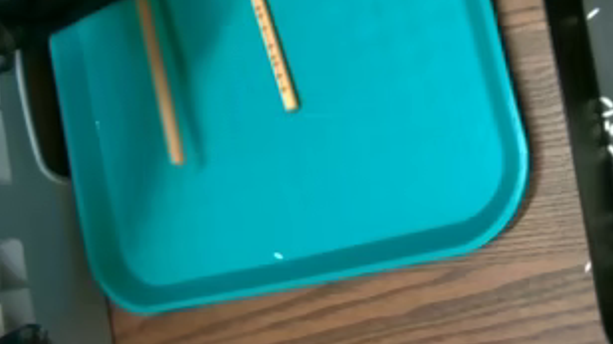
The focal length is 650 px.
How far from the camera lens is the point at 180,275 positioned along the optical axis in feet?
1.408

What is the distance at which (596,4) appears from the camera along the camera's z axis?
277mm

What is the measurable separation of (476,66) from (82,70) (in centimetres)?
28.4

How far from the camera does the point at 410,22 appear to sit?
12.92 inches

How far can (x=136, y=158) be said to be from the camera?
442 millimetres

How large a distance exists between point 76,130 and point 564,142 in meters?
0.322

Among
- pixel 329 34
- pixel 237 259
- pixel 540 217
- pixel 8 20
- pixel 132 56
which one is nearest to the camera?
pixel 540 217

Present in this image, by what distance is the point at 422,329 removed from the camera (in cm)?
34.1

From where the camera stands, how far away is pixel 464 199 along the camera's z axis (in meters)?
0.320

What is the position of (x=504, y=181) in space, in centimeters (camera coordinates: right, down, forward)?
(9.6, 0.5, 30.7)

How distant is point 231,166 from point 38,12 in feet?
0.450

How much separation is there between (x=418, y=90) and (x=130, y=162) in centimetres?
21.4

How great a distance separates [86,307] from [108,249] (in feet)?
0.138

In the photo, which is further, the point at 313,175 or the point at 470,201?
the point at 313,175

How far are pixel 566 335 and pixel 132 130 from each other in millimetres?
297

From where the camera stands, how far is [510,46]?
0.301 m

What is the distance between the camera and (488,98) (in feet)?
1.014

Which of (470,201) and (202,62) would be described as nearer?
(470,201)

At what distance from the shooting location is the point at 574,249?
11.61 inches

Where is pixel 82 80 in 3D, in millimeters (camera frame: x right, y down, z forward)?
(-155, -64, 461)

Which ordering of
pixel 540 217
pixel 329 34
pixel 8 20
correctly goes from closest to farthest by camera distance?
pixel 540 217
pixel 8 20
pixel 329 34

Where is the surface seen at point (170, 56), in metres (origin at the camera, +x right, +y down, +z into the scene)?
(-0.087, -0.075, 0.421)

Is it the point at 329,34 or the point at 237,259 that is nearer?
the point at 329,34
